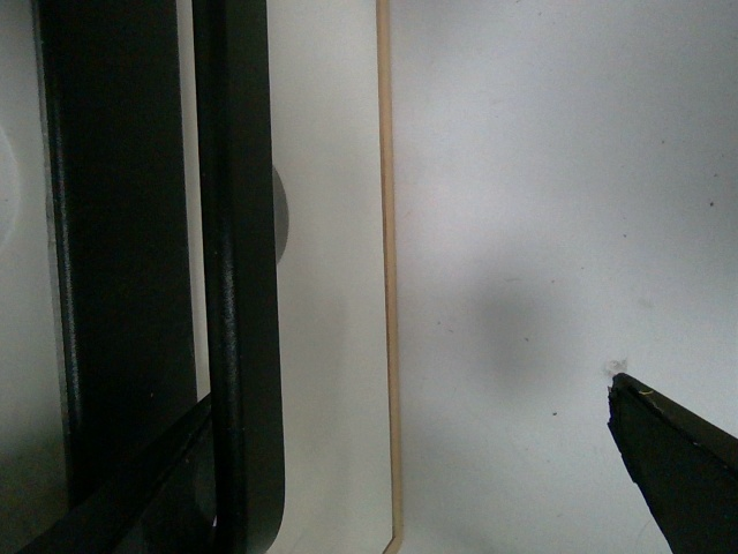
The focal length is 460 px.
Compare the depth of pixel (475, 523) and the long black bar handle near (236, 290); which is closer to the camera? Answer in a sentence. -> For pixel (475, 523) versus the long black bar handle near (236, 290), closer to the camera is the long black bar handle near (236, 290).
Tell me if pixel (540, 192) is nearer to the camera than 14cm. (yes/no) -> No.
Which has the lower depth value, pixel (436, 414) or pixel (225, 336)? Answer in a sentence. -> Between pixel (225, 336) and pixel (436, 414), the nearer to the camera turns out to be pixel (225, 336).
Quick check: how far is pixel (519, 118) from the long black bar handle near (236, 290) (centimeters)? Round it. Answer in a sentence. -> A straight line from pixel (519, 118) to the long black bar handle near (236, 290) would be 17cm long.
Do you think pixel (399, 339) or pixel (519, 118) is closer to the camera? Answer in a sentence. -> Pixel (399, 339) and pixel (519, 118) differ in depth, and the closer of them is pixel (519, 118).
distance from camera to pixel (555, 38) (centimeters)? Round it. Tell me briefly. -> The camera sees pixel (555, 38) at a depth of 20cm.
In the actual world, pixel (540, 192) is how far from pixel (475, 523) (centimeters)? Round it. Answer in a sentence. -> The segment joining pixel (540, 192) and pixel (475, 523) has a length of 16cm.
